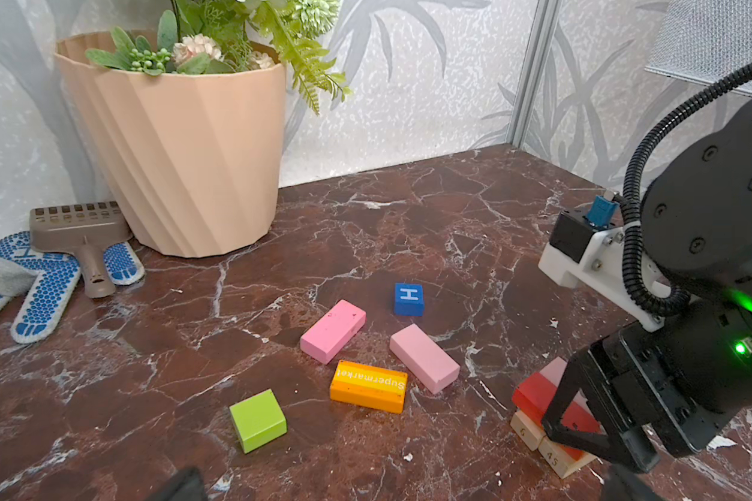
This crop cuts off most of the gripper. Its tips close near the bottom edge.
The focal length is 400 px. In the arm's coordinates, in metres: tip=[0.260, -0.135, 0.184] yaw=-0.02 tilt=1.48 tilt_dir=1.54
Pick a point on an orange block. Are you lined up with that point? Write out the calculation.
Orange block: pixel (367, 386)
Where the gripper would land if lowered straight down: below the picture
Error right in the picture: about -0.010 m
Error up in the picture: about 0.165 m
Picture right, in the arm's axes = (cos(yaw), sin(yaw)) = (cos(-0.02), sin(-0.02)) = (1.000, -0.020)
Picture up, in the arm's axes = (-sin(yaw), cos(yaw)) = (0.020, 1.000)
Move = error right * picture right + error up * picture up = -0.010 * (1.000, -0.020) + 0.165 * (0.020, 1.000) = (-0.007, 0.165) m
New position = tip + move = (0.260, -0.135) + (-0.007, 0.165) = (0.253, 0.030) m
Length of the move = sqrt((-0.007)^2 + 0.165^2) = 0.165 m
Lined up (within 0.02 m)? 0.165 >= 0.02, so no
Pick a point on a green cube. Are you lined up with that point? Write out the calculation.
Green cube: pixel (259, 419)
Where the gripper would land if lowered straight down: below the picture
Error right in the picture: about -0.084 m
Error up in the picture: about 0.133 m
Picture right, in the arm's axes = (cos(yaw), sin(yaw)) = (cos(-0.02), sin(-0.02)) = (1.000, -0.020)
Picture up, in the arm's axes = (-sin(yaw), cos(yaw)) = (0.020, 1.000)
Move = error right * picture right + error up * picture up = -0.084 * (1.000, -0.020) + 0.133 * (0.020, 1.000) = (-0.081, 0.135) m
New position = tip + move = (0.260, -0.135) + (-0.081, 0.135) = (0.179, 0.000) m
Length of the move = sqrt((-0.081)^2 + 0.135^2) = 0.157 m
Lined up (within 0.02 m)? 0.157 >= 0.02, so no
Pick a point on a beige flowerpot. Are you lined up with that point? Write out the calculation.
Beige flowerpot: pixel (183, 134)
Where the gripper would land if lowered straight down: below the picture
Error right in the picture: about -0.185 m
Error up in the picture: about 0.300 m
Picture right, in the arm's axes = (cos(yaw), sin(yaw)) = (cos(-0.02), sin(-0.02)) = (1.000, -0.020)
Picture up, in the arm's axes = (-sin(yaw), cos(yaw)) = (0.020, 1.000)
Move = error right * picture right + error up * picture up = -0.185 * (1.000, -0.020) + 0.300 * (0.020, 1.000) = (-0.179, 0.304) m
New position = tip + move = (0.260, -0.135) + (-0.179, 0.304) = (0.081, 0.169) m
Length of the move = sqrt((-0.179)^2 + 0.304^2) = 0.353 m
Lined up (within 0.02 m)? 0.353 >= 0.02, so no
